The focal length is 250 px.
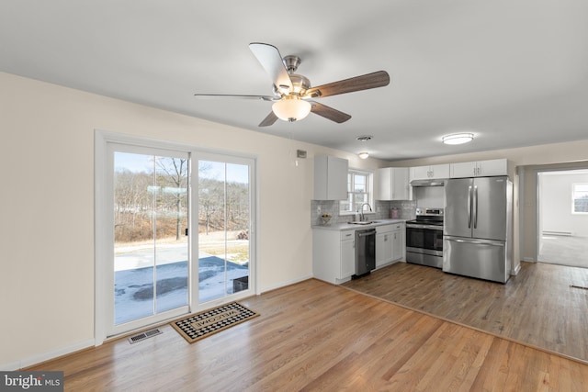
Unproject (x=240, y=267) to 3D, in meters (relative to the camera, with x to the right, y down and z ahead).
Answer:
(-0.78, 1.04, 3.63)

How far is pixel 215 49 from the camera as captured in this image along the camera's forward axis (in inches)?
66.2

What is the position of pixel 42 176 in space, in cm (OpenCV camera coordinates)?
(-220, -17, 219)

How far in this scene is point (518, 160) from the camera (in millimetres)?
4754

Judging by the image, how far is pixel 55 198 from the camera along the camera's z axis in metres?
2.24

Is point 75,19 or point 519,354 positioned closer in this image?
point 75,19

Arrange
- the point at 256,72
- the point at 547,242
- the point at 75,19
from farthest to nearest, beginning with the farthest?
the point at 547,242 → the point at 256,72 → the point at 75,19

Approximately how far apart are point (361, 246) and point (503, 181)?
263cm

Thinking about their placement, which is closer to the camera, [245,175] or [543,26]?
[543,26]

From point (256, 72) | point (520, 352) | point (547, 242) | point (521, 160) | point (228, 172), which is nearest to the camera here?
point (256, 72)

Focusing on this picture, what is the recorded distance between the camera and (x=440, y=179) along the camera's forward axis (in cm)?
523

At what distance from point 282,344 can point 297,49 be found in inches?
102

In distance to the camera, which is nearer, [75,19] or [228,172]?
[75,19]

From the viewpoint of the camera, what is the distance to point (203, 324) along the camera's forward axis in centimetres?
284

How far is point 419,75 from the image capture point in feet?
6.66

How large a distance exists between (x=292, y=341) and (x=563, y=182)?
1135cm

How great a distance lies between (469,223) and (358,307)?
286 cm

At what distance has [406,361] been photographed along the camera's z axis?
223cm

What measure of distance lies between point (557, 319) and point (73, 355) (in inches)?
205

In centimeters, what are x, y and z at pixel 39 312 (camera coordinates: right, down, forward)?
(-220, 101, 217)

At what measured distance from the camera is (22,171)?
2.10 meters

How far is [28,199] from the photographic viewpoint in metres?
2.13

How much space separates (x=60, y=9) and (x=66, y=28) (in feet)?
0.58
